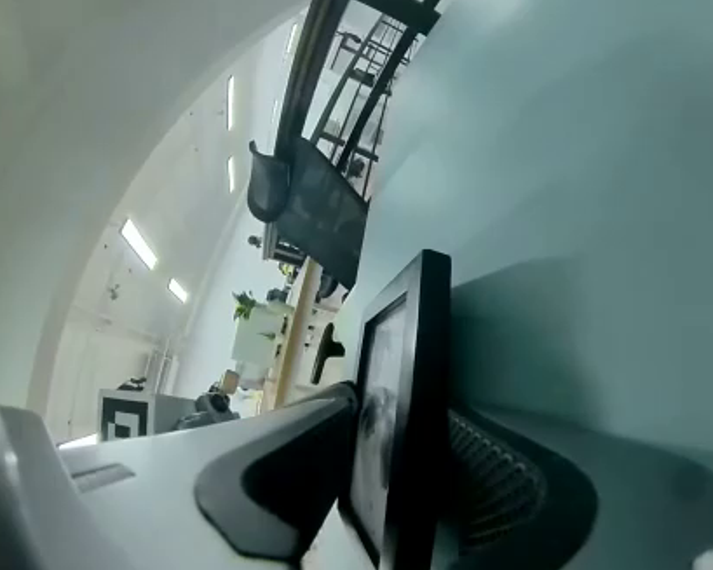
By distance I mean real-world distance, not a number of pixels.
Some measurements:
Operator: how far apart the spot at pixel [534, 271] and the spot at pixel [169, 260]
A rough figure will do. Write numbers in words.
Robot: Five hundred forty-two centimetres
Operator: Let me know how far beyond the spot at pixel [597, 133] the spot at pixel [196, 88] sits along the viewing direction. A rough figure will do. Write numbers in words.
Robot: One hundred seventy-four centimetres
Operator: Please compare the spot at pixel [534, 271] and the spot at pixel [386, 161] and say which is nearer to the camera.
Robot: The spot at pixel [534, 271]
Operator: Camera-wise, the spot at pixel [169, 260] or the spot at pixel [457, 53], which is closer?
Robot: The spot at pixel [457, 53]
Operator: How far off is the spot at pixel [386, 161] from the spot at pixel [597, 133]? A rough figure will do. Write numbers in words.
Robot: Thirty centimetres
